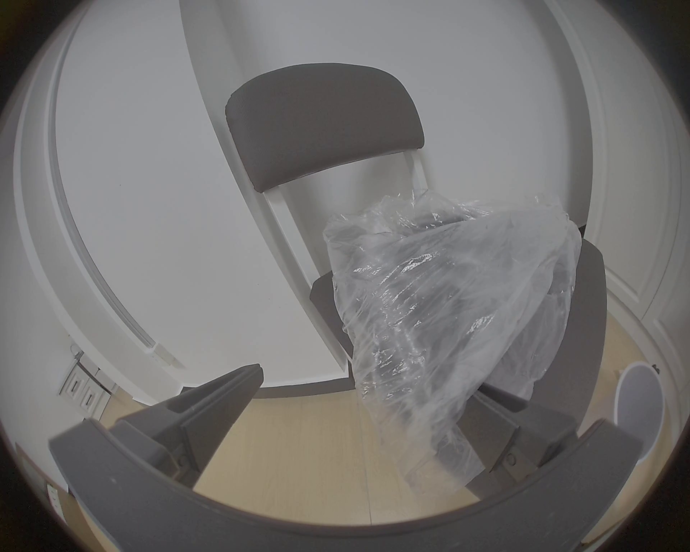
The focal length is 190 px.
Is pixel <216, 216> further away from the camera than pixel <335, 433>? Reply YES or NO.
Answer:
NO
farther from camera: pixel <298, 168> or pixel <478, 188>? Reply in plain English.
Answer:
Pixel <478, 188> is deeper.
I'd like the distance from the camera to pixel <298, 198>. I need it in centimetres. Reply in plain English.
Answer:
Roughly 50.8 centimetres.
Could you estimate how far pixel <344, 386> is from the camera, in centimetres? Reply in plain English.
Answer:
It's 53.7 centimetres away.
How far do you reckon pixel <216, 216> is from pixel <344, 386>, in centimetres? Reply in plain English.
Answer:
Close to 56.8 centimetres.
camera to pixel <332, 193> distance pls
I need it in centimetres. Reply in plain English.
Answer:
It's 50.9 centimetres away.
Please determine how far apart pixel <335, 433> and pixel <298, 198> are. I need it in centimetres. Reply in plain English.
Answer:
Around 71.0 centimetres, point to point.
